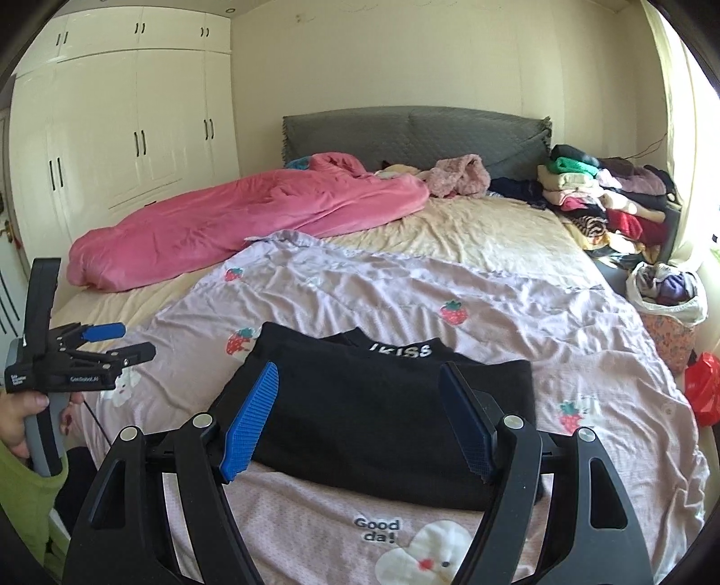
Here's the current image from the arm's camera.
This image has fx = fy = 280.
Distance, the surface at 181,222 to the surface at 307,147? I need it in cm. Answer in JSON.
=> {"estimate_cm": 150.5}
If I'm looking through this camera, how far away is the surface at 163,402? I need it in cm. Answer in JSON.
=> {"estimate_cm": 33.5}
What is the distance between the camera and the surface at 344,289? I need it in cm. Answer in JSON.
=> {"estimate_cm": 58.4}
